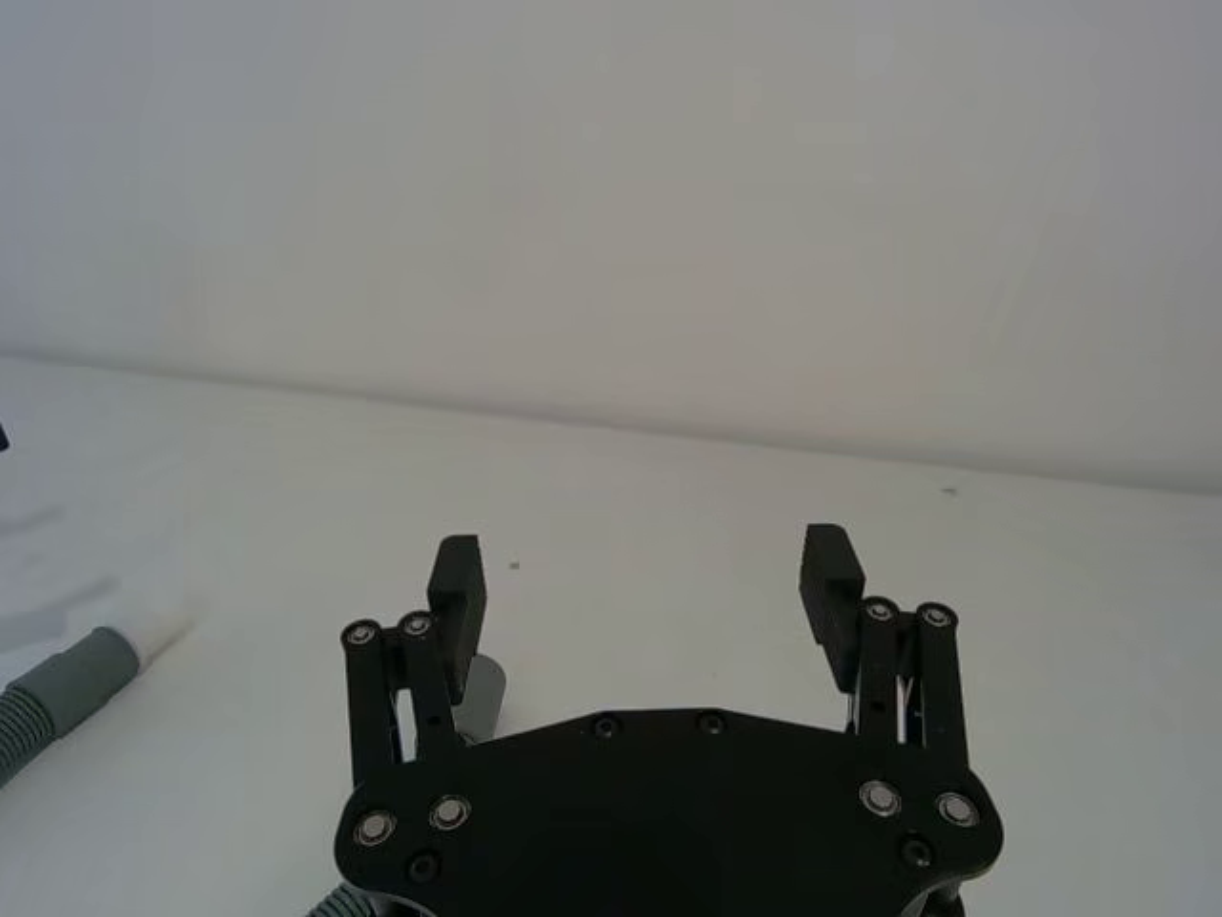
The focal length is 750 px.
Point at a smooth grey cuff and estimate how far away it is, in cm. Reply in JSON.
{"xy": [86, 673], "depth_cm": 30.9}
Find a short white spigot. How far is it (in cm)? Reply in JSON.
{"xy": [163, 633], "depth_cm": 35.8}
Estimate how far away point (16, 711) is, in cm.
28.5
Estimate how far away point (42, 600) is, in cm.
37.1
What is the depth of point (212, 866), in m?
0.27
